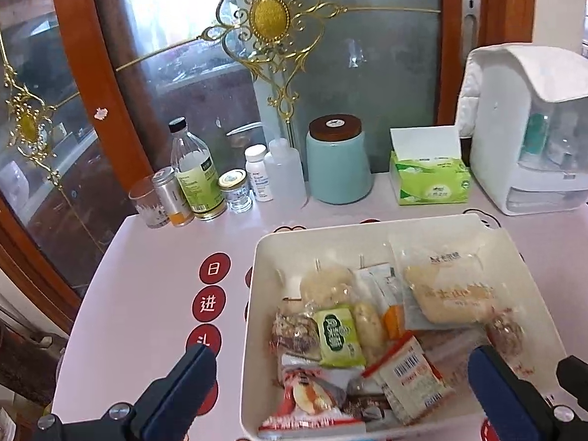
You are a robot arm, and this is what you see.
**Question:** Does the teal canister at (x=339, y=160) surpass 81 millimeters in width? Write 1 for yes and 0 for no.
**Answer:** 1

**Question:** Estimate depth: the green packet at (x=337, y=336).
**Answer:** It's roughly 12 inches from the lens.

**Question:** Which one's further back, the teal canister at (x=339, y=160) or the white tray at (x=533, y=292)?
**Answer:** The teal canister is the farther one.

